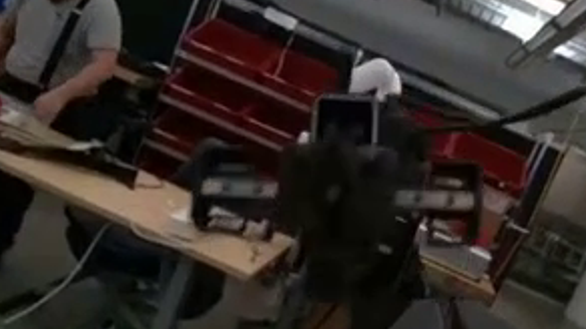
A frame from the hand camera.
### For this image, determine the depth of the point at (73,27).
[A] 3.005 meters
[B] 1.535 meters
A

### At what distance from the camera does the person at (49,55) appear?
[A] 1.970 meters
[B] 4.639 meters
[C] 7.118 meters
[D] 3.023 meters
D

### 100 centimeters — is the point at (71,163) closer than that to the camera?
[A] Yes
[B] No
B

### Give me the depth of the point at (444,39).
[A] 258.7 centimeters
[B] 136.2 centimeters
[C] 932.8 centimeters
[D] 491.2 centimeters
D

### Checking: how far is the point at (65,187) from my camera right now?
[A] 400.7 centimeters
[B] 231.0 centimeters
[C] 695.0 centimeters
B

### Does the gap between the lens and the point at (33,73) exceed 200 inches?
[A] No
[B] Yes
A

